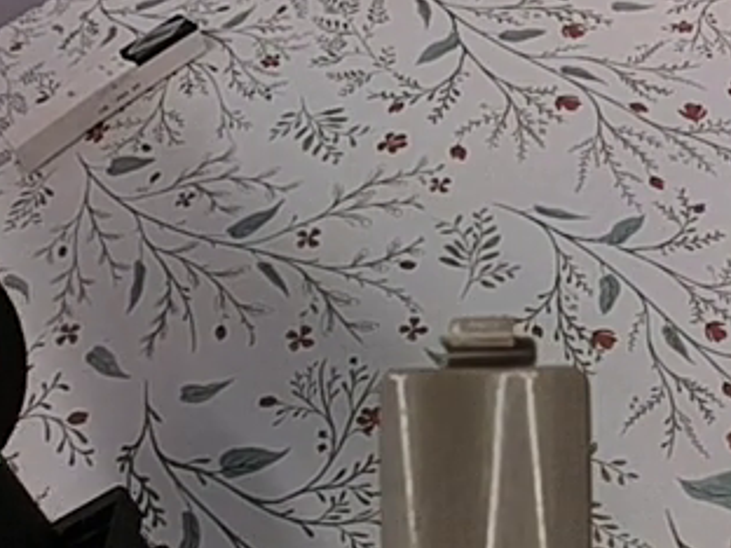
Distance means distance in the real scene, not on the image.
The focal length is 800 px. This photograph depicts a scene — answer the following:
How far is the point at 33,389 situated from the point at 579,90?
0.352m

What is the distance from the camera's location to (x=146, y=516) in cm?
33.8

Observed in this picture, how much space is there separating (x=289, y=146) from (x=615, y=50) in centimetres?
21.3

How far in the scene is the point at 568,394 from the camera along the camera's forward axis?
83 millimetres

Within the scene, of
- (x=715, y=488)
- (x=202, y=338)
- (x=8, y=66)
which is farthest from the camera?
(x=8, y=66)

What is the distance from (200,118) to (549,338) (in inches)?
10.74

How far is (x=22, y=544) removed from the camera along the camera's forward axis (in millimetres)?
226

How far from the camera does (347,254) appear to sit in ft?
1.341

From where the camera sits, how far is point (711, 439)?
31.0 centimetres

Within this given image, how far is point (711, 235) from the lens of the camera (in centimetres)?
37.5

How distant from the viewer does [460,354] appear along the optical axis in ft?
0.294

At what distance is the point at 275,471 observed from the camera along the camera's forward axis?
13.42 inches

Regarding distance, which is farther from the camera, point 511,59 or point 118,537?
point 511,59

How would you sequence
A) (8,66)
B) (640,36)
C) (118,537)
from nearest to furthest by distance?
1. (118,537)
2. (640,36)
3. (8,66)

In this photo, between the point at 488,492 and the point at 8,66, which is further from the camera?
the point at 8,66

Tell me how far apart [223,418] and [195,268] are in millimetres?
95

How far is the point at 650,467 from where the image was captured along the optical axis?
1.013ft

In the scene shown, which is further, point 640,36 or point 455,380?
point 640,36

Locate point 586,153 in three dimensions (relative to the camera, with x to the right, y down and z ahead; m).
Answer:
(0.121, -0.067, 0.423)

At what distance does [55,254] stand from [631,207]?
0.326 m

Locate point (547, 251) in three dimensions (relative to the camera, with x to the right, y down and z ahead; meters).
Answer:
(0.089, -0.011, 0.387)

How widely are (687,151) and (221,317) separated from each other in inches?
10.46

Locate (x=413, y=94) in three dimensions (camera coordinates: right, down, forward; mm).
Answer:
(28, -109, 479)
